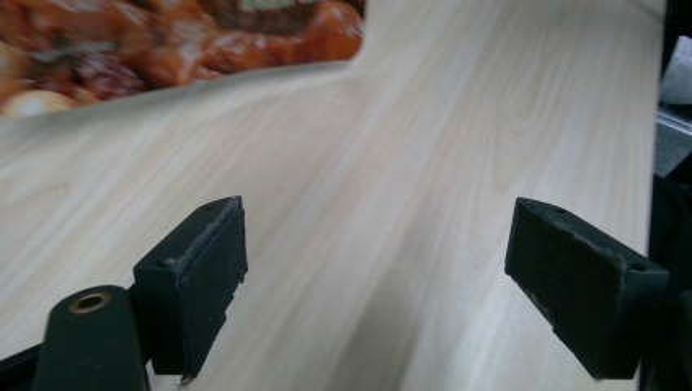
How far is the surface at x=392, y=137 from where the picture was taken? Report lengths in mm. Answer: About 176mm
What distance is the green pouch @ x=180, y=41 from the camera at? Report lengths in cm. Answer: About 15.9cm
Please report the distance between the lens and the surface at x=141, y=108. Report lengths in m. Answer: About 0.172m
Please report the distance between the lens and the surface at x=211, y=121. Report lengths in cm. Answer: About 17.2cm
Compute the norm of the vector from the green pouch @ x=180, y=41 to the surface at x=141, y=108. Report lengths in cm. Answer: About 3.9cm
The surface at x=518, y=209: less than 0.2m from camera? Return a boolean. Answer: True
